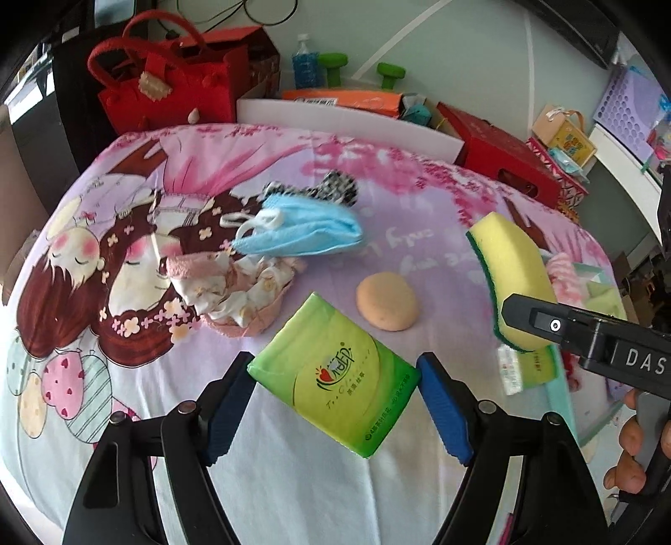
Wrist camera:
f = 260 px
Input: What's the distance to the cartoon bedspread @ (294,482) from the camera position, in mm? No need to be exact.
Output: 125 millimeters
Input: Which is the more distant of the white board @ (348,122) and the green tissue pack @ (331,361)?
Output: the white board
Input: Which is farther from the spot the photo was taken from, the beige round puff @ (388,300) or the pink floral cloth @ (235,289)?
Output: the beige round puff
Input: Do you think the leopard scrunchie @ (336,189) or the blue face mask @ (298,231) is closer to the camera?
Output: the blue face mask
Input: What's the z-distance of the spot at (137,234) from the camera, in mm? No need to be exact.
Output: 194 millimeters
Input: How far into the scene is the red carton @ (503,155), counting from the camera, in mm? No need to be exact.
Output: 415 millimeters
